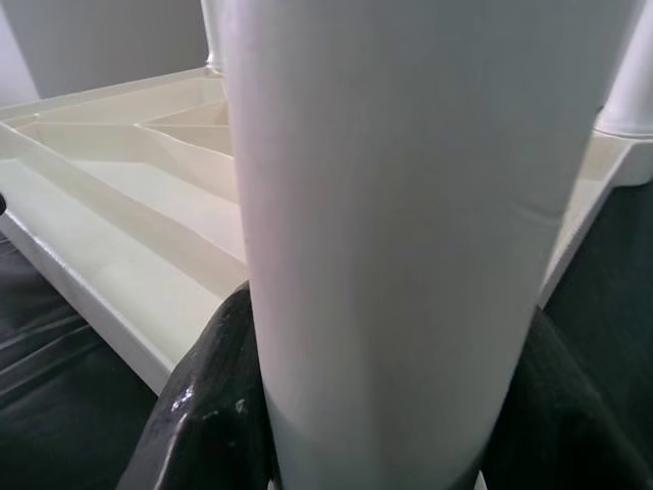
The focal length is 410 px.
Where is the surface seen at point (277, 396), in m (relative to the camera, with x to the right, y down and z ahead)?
(-0.007, 0.023, 0.060)

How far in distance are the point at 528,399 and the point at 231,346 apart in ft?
0.140

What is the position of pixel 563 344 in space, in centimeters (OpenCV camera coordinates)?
(3.6, 1.6, 6.2)

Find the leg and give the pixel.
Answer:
(407, 204)

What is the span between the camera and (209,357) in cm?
6.0

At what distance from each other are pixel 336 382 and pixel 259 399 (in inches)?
0.49

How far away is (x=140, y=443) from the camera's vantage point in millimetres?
57

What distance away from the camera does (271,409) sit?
0.061 meters

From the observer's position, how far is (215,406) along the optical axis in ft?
0.179

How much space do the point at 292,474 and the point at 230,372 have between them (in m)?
0.020

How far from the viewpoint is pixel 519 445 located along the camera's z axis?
0.057 meters

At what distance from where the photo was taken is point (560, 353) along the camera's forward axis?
0.060 m

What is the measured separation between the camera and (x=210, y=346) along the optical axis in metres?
0.062

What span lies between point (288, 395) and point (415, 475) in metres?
0.021

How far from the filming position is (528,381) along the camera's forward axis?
0.058 m
